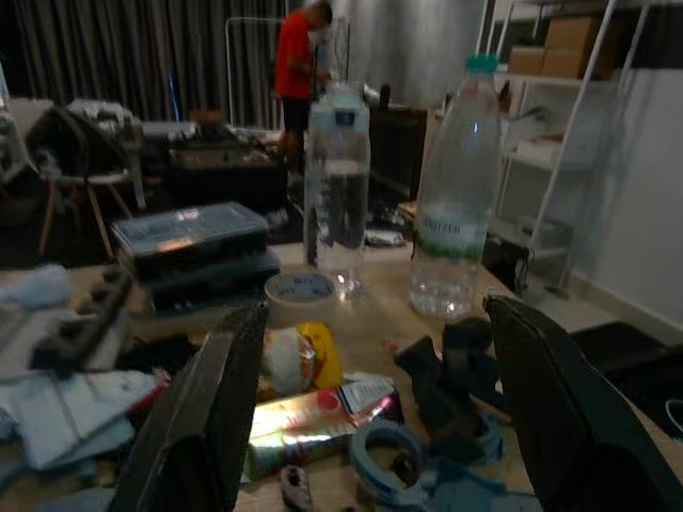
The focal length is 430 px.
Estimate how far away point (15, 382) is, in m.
0.310
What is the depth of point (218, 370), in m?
0.077
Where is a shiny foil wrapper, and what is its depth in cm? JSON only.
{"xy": [300, 429], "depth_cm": 29.8}
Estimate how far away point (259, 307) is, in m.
0.110
